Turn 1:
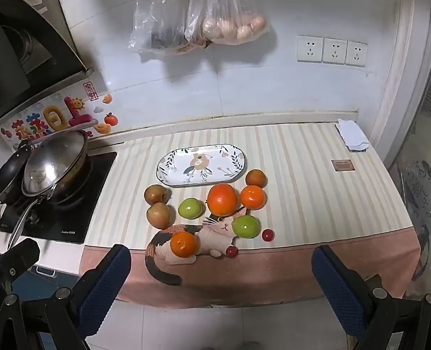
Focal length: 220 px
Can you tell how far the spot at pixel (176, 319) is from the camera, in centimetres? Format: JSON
{"result_cm": 100.7}
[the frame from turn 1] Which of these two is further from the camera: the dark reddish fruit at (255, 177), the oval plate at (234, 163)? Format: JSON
{"result": "oval plate"}
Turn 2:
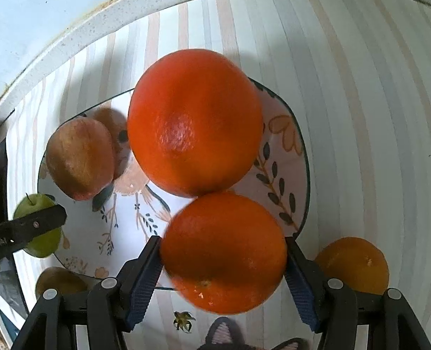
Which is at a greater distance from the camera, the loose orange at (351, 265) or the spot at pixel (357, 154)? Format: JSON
{"result": "spot at pixel (357, 154)"}
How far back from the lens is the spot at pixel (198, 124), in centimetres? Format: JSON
{"result_cm": 9.1}
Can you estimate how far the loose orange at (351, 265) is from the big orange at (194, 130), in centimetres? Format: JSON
{"result_cm": 10.6}
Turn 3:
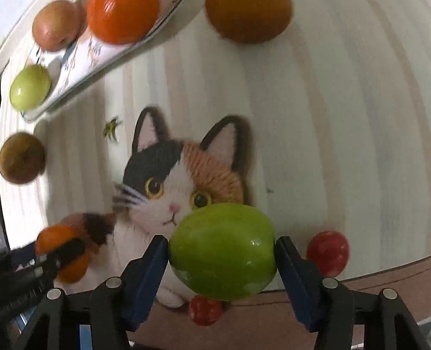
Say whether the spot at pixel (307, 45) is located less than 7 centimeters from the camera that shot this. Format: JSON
{"result": false}
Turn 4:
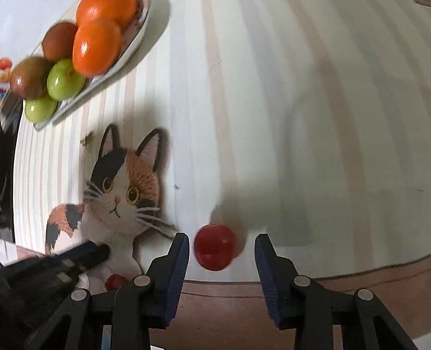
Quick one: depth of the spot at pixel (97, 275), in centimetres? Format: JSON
{"result_cm": 19.6}
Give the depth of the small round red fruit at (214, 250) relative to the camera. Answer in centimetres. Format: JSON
{"result_cm": 12.9}
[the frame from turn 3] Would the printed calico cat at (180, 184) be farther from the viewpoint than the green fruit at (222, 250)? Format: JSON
{"result": true}
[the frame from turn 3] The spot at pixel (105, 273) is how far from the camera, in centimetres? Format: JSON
{"result_cm": 18.3}
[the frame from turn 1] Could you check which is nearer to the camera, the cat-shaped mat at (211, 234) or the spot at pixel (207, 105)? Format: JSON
{"result": "cat-shaped mat at (211, 234)"}
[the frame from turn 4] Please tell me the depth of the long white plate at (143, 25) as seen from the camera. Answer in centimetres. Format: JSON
{"result_cm": 17.3}
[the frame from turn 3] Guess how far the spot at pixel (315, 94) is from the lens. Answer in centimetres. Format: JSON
{"result_cm": 12.5}
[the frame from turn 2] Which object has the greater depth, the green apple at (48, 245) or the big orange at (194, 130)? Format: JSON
{"result": "green apple"}
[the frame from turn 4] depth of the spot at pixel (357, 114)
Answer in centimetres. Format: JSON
{"result_cm": 12.2}
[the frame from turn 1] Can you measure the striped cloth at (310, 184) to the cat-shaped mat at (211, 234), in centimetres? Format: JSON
{"result_cm": 31.0}
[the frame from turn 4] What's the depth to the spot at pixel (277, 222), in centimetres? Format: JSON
{"result_cm": 13.6}
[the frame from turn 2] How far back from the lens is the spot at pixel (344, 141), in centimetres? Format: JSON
{"result_cm": 13.9}
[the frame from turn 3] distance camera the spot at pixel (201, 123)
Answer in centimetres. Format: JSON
{"result_cm": 14.7}
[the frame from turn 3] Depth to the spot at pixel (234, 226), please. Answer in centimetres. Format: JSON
{"result_cm": 9.3}
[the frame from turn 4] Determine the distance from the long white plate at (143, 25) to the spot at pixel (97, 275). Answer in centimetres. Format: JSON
{"result_cm": 26.7}
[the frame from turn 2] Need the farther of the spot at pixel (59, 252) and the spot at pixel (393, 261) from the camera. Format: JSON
{"result": "spot at pixel (59, 252)"}
